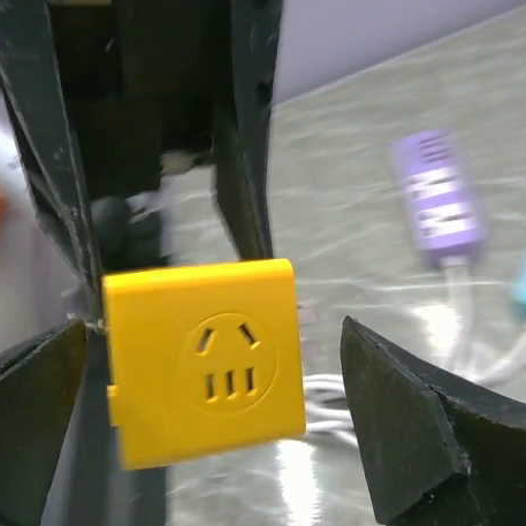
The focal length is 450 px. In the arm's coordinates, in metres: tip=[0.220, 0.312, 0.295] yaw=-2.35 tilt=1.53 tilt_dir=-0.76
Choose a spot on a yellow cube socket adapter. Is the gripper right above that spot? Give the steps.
Yellow cube socket adapter: at (203, 338)
Going straight down, the gripper lands at: (210, 329)
Error right in the picture ≈ 0.003 m
Error up in the picture ≈ -0.009 m
Picture right, in the arm's axes = (cos(yaw), sin(yaw)) = (cos(-2.35), sin(-2.35)) = (-0.703, -0.711)
Picture up, in the arm's axes = (-sin(yaw), cos(yaw)) = (0.711, -0.703)
Move = error right × picture right + error up × picture up = 0.003 × (-0.703, -0.711) + (-0.009) × (0.711, -0.703) = (-0.009, 0.004) m
Goal = tip + move = (0.220, 0.312) + (-0.009, 0.004) = (0.211, 0.316) m
Length of the move = √((-0.009)² + 0.004²) = 0.010 m
Lined up (within 0.02 m)? 0.010 < 0.02, so yes
